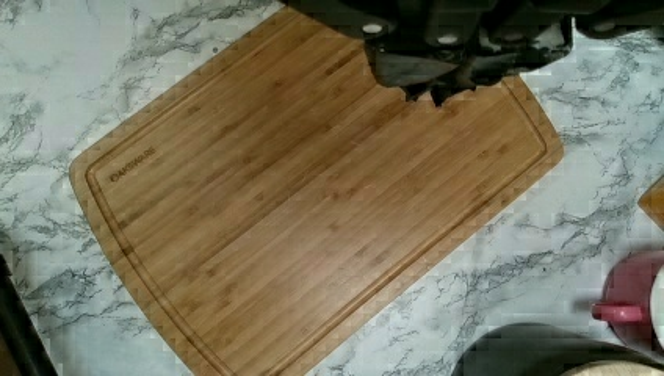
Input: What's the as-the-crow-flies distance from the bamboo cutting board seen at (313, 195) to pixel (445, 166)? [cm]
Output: about 13.0cm
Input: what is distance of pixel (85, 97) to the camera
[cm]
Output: about 49.2cm
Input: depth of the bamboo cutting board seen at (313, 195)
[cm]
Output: about 46.1cm
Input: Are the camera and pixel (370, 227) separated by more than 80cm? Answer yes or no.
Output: no
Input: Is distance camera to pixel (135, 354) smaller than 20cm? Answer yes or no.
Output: no
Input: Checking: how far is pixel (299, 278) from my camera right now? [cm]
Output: about 44.8cm
